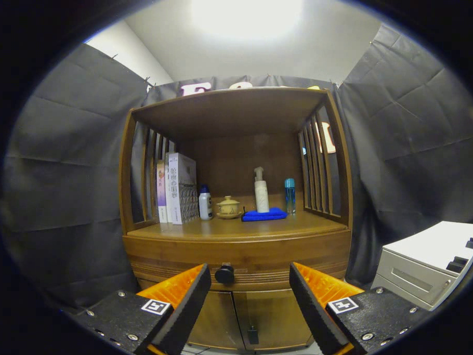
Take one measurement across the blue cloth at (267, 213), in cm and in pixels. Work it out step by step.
Actual span ~ 13.1 cm
Endpoints: (242, 216), (285, 212)
Apparent span = sqrt((285 - 242)**2 + (216 - 212)**2) = 43 px
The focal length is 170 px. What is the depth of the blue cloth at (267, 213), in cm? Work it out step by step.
Depth = focal length * actual span / apparent span = 170 * 13.1 / 43 = 51.8 cm
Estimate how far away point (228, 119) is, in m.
0.497
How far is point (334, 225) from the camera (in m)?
0.353
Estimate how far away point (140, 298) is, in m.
0.064
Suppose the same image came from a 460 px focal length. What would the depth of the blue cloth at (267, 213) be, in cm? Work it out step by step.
Depth = focal length * actual span / apparent span = 460 * 13.1 / 43 = 140.1 cm
